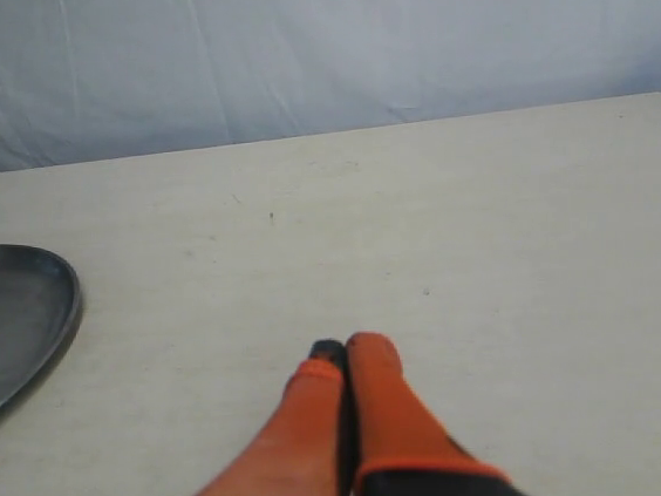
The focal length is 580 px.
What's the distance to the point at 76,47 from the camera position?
The point at 76,47 sits about 0.538 metres away.
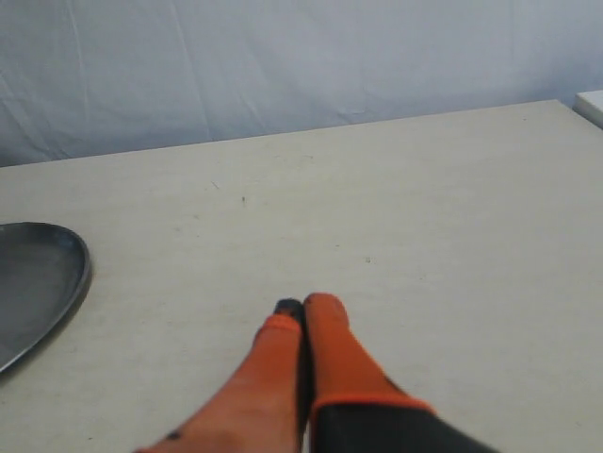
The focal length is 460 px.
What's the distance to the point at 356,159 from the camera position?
The point at 356,159 sits about 0.503 metres away.
